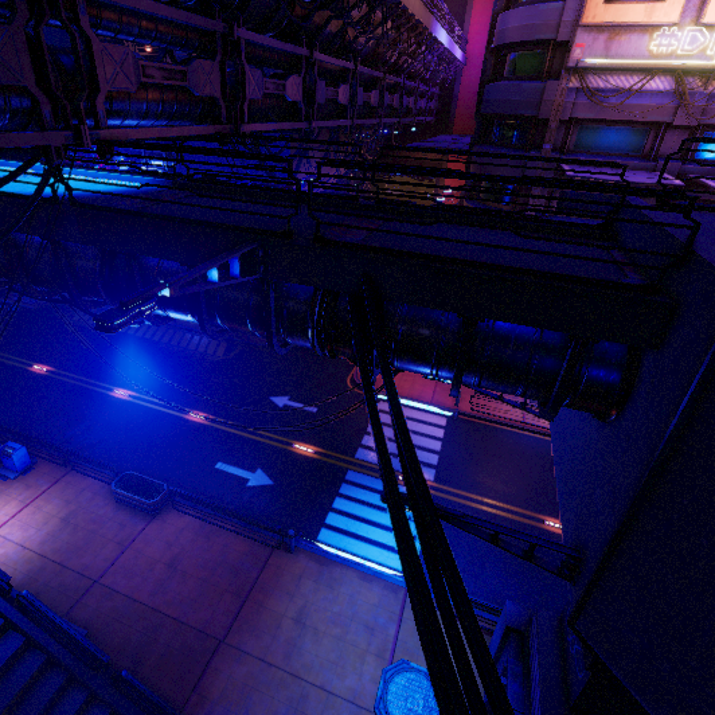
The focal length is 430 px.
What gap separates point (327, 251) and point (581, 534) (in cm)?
615

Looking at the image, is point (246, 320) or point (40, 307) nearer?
point (246, 320)

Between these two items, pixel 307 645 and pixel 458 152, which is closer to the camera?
pixel 458 152

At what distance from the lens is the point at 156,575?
593 inches

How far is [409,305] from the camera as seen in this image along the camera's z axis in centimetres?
731

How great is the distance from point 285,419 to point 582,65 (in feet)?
69.6

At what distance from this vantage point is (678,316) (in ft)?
18.3

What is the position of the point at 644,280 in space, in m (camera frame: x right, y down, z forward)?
(4.28, -1.19, 6.70)

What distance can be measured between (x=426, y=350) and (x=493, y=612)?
12.4m

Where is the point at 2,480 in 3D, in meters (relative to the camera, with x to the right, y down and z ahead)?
(-15.23, 5.22, 17.75)

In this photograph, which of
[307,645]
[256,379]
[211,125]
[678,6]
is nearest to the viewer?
[211,125]

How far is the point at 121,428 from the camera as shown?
2138 cm

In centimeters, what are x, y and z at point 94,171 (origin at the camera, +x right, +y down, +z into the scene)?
(-763, -541, 1172)

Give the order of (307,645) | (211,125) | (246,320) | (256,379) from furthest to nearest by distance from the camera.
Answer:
(256,379) → (307,645) → (211,125) → (246,320)

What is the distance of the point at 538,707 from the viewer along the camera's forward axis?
10098mm

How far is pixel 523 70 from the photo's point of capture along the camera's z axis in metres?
20.7

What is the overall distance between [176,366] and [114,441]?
6.97m

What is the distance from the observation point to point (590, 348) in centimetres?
669

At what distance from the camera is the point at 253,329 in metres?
8.34

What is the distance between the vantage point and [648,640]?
235 inches

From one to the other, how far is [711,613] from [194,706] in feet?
42.1

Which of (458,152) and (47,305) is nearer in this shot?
(458,152)

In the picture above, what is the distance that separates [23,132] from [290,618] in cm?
1477
